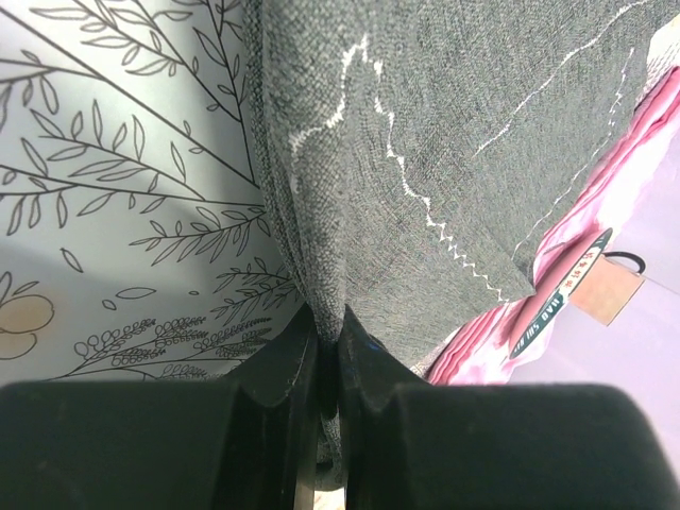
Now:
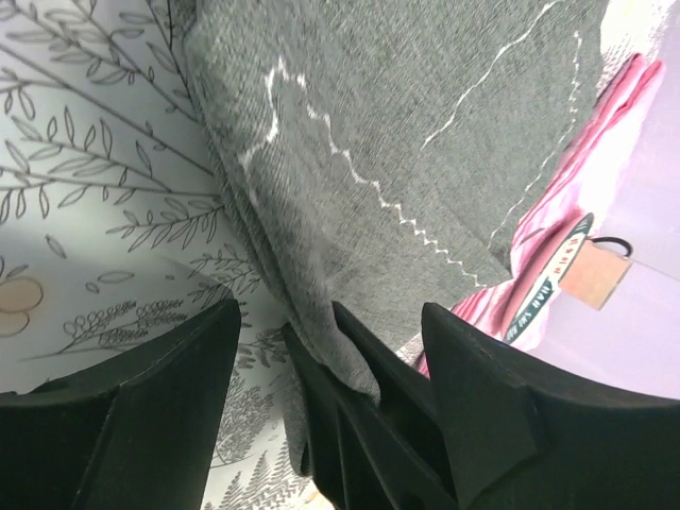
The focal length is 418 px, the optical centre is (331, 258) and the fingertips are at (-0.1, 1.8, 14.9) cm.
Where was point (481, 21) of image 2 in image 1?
[556, 22]
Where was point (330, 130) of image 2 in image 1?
[391, 130]
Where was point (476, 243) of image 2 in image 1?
[504, 258]
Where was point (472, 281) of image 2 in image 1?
[495, 295]
